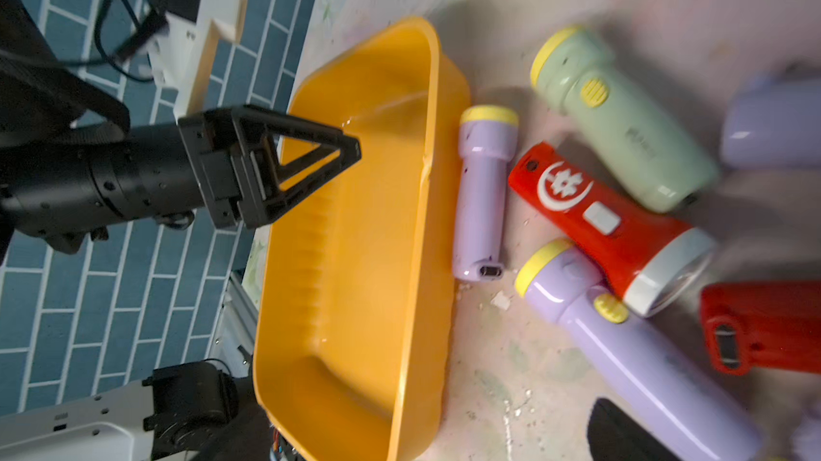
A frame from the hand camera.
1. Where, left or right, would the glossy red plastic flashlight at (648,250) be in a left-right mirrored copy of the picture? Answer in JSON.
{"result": "left"}
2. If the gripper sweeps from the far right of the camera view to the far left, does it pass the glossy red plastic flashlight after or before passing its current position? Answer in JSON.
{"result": "before"}
